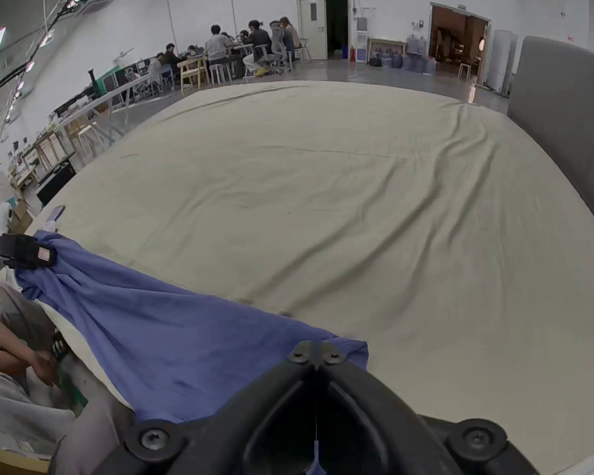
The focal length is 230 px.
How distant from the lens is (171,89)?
4587 mm

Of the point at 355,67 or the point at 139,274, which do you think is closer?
the point at 139,274

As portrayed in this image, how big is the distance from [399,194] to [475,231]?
152mm

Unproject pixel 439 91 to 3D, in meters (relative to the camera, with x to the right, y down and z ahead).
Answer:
(2.450, -2.593, 3.080)

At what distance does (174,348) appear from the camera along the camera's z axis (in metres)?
0.219

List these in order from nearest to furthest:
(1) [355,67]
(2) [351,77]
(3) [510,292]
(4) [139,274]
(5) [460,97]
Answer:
(3) [510,292] → (4) [139,274] → (5) [460,97] → (2) [351,77] → (1) [355,67]

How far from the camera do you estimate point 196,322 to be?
0.235 m

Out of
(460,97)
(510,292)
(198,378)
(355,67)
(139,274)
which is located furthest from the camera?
(355,67)

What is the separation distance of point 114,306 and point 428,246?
464 mm

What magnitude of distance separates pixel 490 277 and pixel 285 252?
305mm

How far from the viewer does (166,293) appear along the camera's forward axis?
0.900ft

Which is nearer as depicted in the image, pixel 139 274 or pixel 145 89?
pixel 139 274

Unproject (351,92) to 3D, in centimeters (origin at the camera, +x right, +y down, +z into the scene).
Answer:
(23.4, -65.5, 90.5)

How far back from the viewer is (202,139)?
659mm

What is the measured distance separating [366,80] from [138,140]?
3981mm

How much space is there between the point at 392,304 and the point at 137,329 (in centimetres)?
31.9

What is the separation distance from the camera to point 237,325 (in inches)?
9.07

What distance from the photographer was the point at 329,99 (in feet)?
2.712

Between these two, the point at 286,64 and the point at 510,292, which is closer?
the point at 510,292

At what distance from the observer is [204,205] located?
42.7 centimetres

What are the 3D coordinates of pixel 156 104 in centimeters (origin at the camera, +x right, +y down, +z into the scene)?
(-313.7, -289.9, 404.2)

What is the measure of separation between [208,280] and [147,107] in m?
5.898

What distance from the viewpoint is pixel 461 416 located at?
0.155 m
